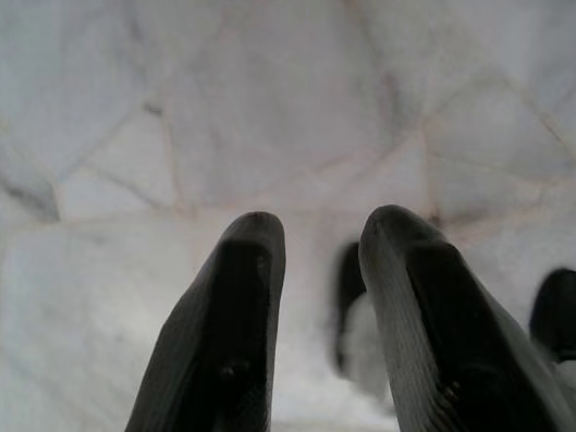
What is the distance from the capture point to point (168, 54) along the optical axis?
64.0 cm

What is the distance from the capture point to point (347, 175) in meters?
0.630

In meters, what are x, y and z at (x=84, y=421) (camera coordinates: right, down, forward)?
(-0.302, 0.305, 0.664)

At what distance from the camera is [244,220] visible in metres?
0.111

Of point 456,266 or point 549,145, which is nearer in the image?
point 456,266

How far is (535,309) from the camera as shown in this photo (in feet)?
2.042

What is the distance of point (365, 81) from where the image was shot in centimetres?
62.7

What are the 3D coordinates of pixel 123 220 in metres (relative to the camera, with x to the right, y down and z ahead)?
(-0.243, 0.005, 0.653)

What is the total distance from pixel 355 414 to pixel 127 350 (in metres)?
0.341

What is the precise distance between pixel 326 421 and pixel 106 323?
1.147 feet

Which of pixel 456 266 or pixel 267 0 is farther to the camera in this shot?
pixel 267 0

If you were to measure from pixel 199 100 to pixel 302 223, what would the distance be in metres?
0.234

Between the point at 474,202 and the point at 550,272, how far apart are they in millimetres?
145

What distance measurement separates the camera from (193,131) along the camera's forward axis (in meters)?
0.641

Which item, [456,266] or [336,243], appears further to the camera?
[336,243]

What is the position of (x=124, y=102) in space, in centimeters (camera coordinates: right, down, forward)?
(-24.3, -16.9, 64.8)

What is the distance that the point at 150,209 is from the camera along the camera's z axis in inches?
25.54

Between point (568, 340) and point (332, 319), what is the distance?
32.3 cm

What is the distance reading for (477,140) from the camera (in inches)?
24.41

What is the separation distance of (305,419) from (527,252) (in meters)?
0.394

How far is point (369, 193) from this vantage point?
62.9 cm
